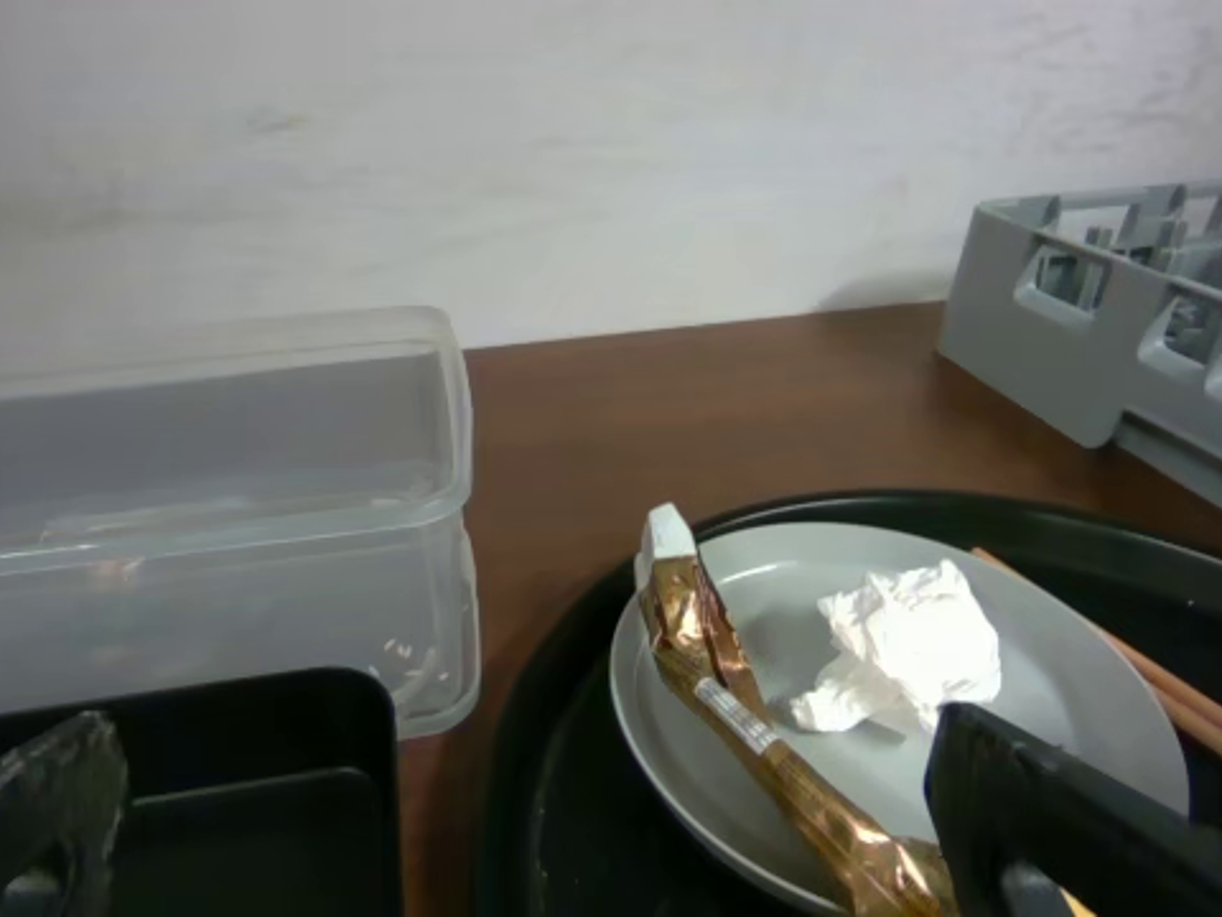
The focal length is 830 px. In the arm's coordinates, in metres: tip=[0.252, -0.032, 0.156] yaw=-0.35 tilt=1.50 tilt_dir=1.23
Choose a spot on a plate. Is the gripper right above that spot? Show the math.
Plate: at (1078, 699)
Going straight down, the gripper lands: below the image
Offset right in the image: about 0.196 m
Offset up in the image: about 0.155 m
Image right, in the arm's axes = (cos(yaw), sin(yaw)) = (cos(-0.35), sin(-0.35)) = (0.939, -0.343)
Image up, in the arm's axes = (-sin(yaw), cos(yaw)) = (0.343, 0.939)
Move = offset right * image right + offset up * image up = 0.196 * (0.939, -0.343) + 0.155 * (0.343, 0.939) = (0.237, 0.078) m
New position = tip + move = (0.252, -0.032) + (0.237, 0.078) = (0.489, 0.046) m
Length of the move = sqrt(0.237^2 + 0.078^2) = 0.250 m
Lined up (within 0.02 m)? 0.250 >= 0.02, so no
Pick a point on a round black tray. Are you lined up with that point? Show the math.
Round black tray: at (586, 852)
Going straight down, the gripper lands: below the image
Offset right in the image: about 0.011 m
Offset up in the image: about 0.102 m
Image right, in the arm's axes = (cos(yaw), sin(yaw)) = (cos(-0.35), sin(-0.35)) = (0.939, -0.343)
Image up, in the arm's axes = (-sin(yaw), cos(yaw)) = (0.343, 0.939)
Move = offset right * image right + offset up * image up = 0.011 * (0.939, -0.343) + 0.102 * (0.343, 0.939) = (0.045, 0.092) m
New position = tip + move = (0.252, -0.032) + (0.045, 0.092) = (0.297, 0.060) m
Length of the move = sqrt(0.045^2 + 0.092^2) = 0.102 m
Lined up (within 0.02 m)? 0.102 >= 0.02, so no
